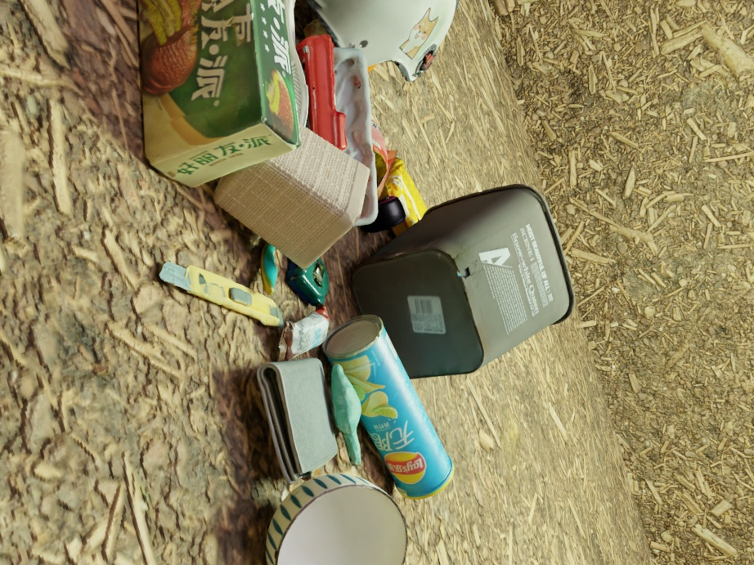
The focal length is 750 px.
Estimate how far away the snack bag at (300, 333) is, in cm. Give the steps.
Opposite edges: (278, 346), (329, 322)
Actual span across the view ≈ 5.5 cm
Span in pixels = √((329 − 278)² + (346 − 322)²) = 56 px
Depth = focal length × actual span / span in pixels = 750 × 5.5 / 56 = 73.7 cm
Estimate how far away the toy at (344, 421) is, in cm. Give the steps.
Opposite edges: (340, 364), (352, 465)
Actual span across the view ≈ 10.1 cm
Span in pixels = √((352 − 340)² + (465 − 364)²) = 102 px
Depth = focal length × actual span / span in pixels = 750 × 10.1 / 102 = 74.3 cm
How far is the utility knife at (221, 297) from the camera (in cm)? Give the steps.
Opposite edges: (160, 267), (283, 318)
Actual span across the view ≈ 11.5 cm
Span in pixels = √((283 − 160)² + (318 − 267)²) = 133 px
Depth = focal length × actual span / span in pixels = 750 × 11.5 / 133 = 64.8 cm
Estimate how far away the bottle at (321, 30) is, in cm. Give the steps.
Opposite edges: (307, 23), (369, 72)
Actual span across the view ≈ 10.6 cm
Span in pixels = √((369 − 307)² + (72 − 23)²) = 79 px
Depth = focal length × actual span / span in pixels = 750 × 10.6 / 79 = 100.6 cm
